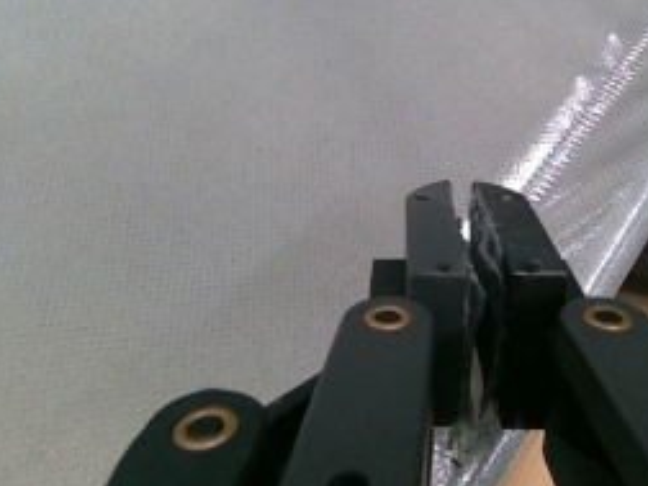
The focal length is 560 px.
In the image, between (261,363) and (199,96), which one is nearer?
(261,363)

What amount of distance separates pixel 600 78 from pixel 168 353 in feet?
0.407

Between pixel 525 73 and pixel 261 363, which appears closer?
pixel 261 363

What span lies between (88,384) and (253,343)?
3.8cm

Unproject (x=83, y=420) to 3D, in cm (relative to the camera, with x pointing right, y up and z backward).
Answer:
(-4.5, -3.4, -11.4)

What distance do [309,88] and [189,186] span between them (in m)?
0.039

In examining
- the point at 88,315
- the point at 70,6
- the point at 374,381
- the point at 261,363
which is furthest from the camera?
the point at 70,6

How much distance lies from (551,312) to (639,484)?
0.094 feet

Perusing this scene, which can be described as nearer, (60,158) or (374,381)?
(374,381)

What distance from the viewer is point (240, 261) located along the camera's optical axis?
13.2 centimetres

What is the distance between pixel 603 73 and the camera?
0.139 m

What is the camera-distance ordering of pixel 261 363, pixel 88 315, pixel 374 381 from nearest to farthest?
pixel 374 381 < pixel 261 363 < pixel 88 315

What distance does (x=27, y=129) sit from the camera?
14.2cm

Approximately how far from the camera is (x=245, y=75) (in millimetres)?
146

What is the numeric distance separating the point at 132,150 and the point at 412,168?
0.067m

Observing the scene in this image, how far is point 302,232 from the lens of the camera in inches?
4.99

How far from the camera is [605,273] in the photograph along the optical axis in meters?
0.089

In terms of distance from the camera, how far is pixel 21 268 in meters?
0.132

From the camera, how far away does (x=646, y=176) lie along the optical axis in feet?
0.372

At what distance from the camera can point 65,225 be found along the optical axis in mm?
135

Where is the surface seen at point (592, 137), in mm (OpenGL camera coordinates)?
(66, 26, -129)

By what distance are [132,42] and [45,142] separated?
1.30 inches

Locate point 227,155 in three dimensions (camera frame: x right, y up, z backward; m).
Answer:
(-0.023, 0.021, -0.140)
